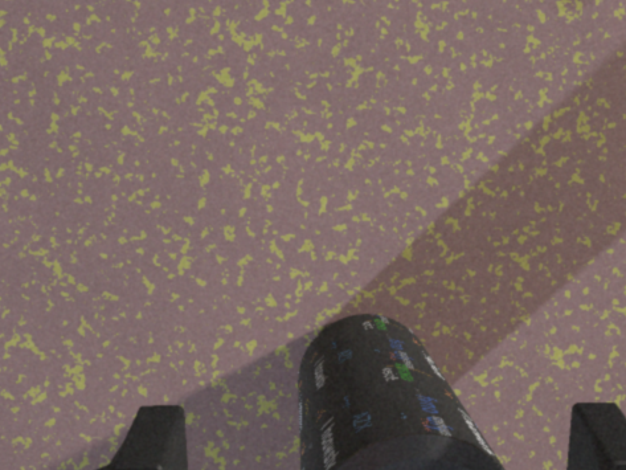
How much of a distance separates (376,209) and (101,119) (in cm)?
11.1

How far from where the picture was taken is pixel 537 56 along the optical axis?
0.972 feet

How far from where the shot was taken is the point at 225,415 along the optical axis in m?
0.309

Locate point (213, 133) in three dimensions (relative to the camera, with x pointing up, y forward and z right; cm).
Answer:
(3.9, 29.6, -3.8)

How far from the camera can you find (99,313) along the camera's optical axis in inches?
11.93

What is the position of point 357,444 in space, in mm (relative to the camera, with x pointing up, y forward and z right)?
(-49, 181, 11)

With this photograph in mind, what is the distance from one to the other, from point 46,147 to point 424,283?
0.155m

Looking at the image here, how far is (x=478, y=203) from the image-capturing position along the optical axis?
0.992ft

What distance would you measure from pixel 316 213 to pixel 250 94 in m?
0.053

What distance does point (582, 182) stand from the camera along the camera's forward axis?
0.303 m

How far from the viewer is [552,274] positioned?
307mm

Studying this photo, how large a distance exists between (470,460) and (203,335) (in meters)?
0.152

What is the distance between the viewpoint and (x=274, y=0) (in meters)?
0.291

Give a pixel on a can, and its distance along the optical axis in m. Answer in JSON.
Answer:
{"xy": [392, 436], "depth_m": 0.178}

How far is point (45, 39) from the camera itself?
290 millimetres
